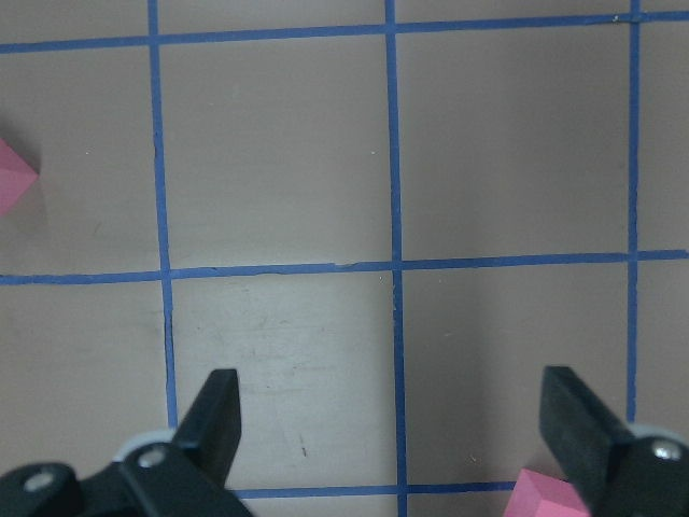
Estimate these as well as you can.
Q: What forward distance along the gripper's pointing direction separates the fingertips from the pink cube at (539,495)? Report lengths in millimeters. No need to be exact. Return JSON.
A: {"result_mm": 273}
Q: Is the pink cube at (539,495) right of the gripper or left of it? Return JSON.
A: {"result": "right"}
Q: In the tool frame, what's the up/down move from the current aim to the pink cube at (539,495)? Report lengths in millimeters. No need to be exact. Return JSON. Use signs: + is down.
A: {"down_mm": 247}
